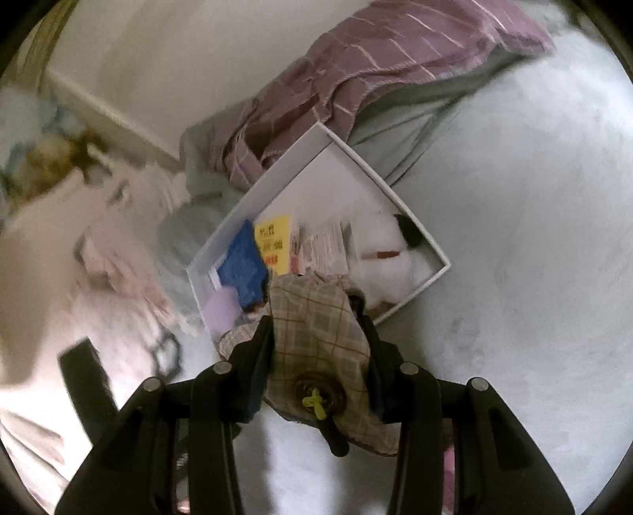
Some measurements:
(1) How far is the spot at pixel column 321, row 128 from where the picture was taken? A rough figure will do.
Solution: 22 cm
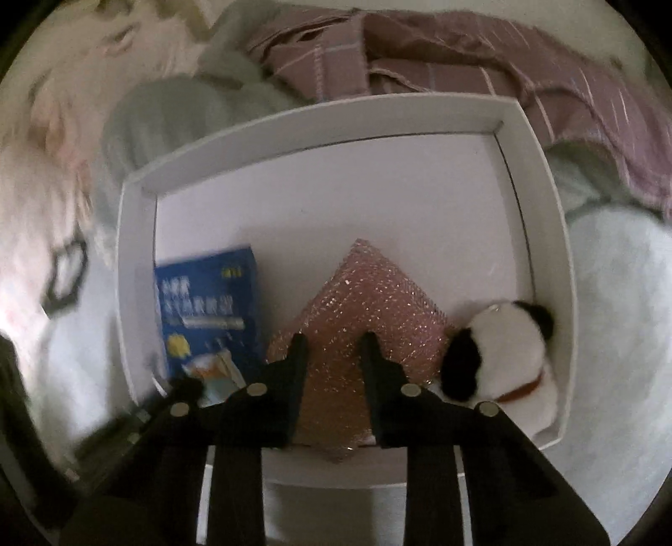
(2) How far is the spot at pixel column 431, row 206 from where the picture was taken? A rough figure will do.
Solution: 13 cm
